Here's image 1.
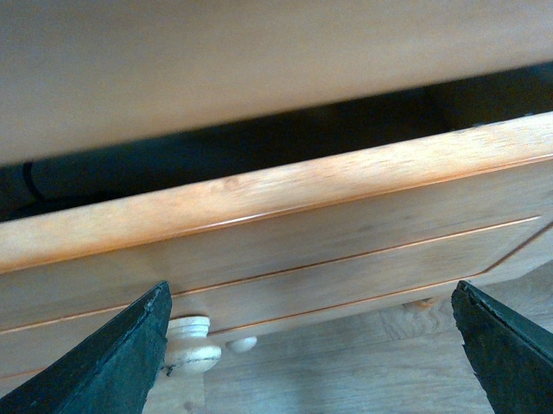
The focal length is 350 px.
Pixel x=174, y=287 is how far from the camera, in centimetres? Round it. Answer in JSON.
{"result_cm": 10}

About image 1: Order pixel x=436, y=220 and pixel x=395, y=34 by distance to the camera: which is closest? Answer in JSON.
{"result": "pixel x=395, y=34"}

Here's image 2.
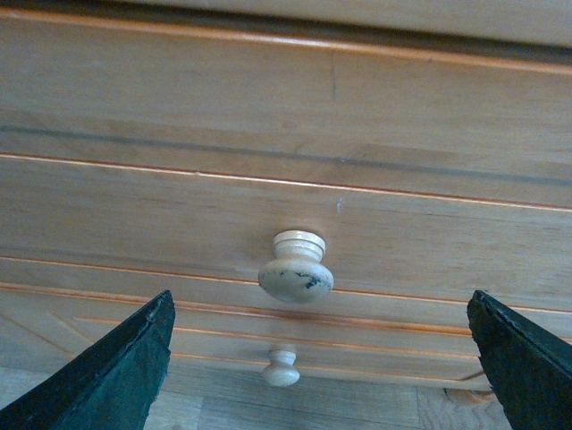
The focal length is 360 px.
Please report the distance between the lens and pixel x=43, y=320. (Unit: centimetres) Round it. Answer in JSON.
{"result_cm": 23}

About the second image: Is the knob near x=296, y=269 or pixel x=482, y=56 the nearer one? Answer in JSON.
{"result": "pixel x=482, y=56"}

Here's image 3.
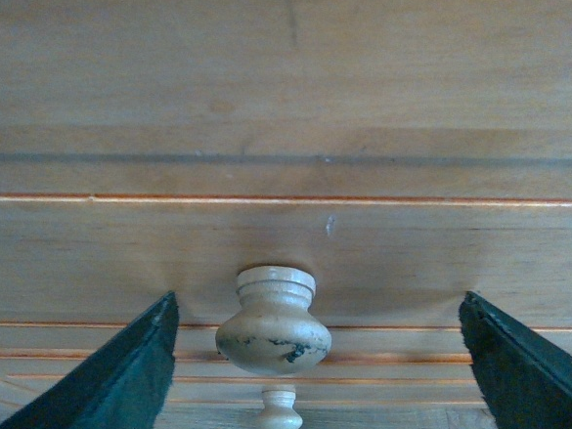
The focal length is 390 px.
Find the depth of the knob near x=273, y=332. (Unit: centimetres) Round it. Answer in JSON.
{"result_cm": 7}

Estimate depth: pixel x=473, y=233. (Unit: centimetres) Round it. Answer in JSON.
{"result_cm": 7}

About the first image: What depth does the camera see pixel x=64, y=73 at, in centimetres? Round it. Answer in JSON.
{"result_cm": 7}

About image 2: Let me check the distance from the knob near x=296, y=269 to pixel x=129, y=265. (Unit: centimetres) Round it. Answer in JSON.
{"result_cm": 8}

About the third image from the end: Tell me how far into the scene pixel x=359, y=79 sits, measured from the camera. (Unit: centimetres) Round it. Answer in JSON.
{"result_cm": 8}

